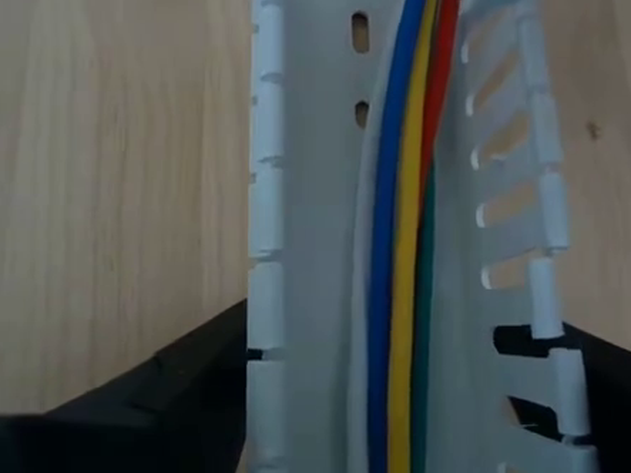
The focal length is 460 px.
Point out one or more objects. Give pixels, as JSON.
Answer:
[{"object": "cables", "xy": [405, 191]}]

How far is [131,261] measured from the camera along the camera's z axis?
107 mm

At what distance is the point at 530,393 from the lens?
0.282ft

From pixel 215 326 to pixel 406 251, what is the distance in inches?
1.61

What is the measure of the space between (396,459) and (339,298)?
34 mm

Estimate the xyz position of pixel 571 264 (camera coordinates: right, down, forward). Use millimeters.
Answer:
(69, 7, 119)

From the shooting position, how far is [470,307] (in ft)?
0.33

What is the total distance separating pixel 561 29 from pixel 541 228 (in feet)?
0.28

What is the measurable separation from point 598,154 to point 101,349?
139mm

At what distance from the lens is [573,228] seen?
121mm

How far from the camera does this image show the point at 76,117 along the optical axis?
0.11m

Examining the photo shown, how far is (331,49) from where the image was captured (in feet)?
0.39

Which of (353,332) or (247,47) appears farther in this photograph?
(247,47)

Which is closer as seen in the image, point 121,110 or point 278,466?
point 278,466

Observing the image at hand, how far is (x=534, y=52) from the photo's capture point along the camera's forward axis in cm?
9.1

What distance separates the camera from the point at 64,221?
0.11 metres

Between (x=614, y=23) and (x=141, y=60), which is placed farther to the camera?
(x=614, y=23)

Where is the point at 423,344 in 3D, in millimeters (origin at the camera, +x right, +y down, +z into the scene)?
(23, 23, 97)
